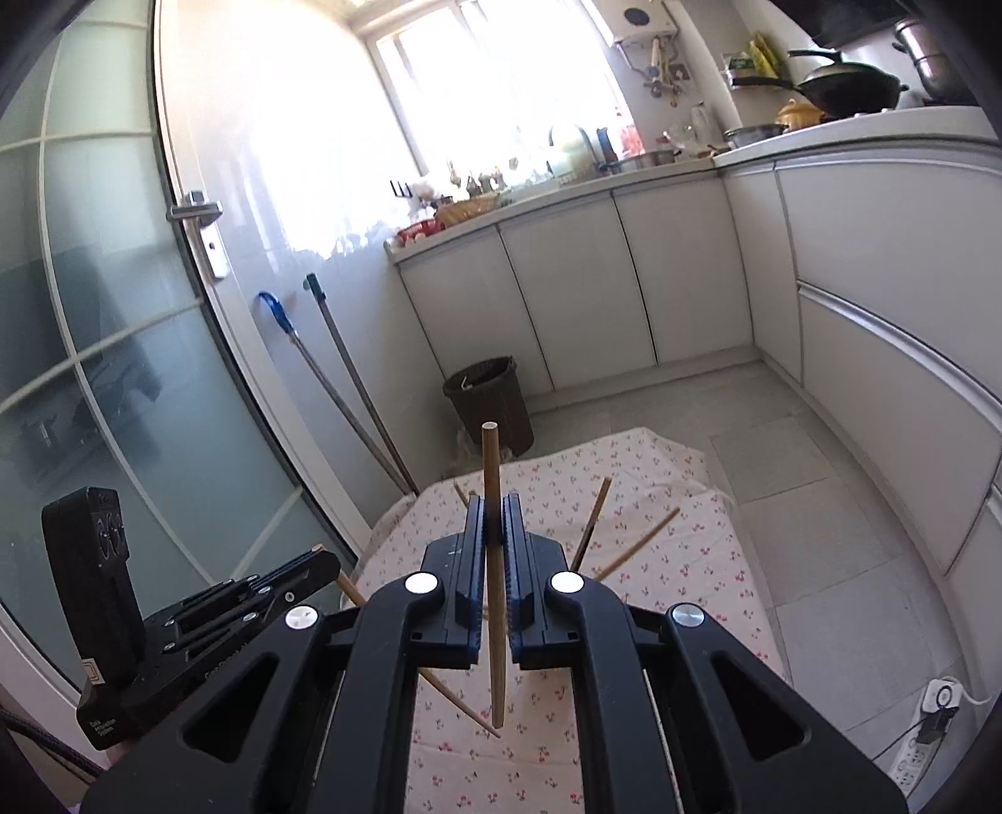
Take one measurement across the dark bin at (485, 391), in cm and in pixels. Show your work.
Physical span ≈ 21.5 cm
Opposite edges: (460, 418), (524, 402)
Span in pixels = √((524 - 460)² + (418 - 402)²) = 66 px
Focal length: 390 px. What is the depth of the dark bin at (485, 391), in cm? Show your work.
Depth = focal length · physical span / span in pixels = 390 · 21.5 / 66 = 127.0 cm
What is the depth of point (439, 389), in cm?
144.7
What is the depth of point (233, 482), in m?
0.482
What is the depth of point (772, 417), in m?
0.946
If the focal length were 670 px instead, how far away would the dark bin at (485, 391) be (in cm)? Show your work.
Depth = focal length · physical span / span in pixels = 670 · 21.5 / 66 = 218.3 cm
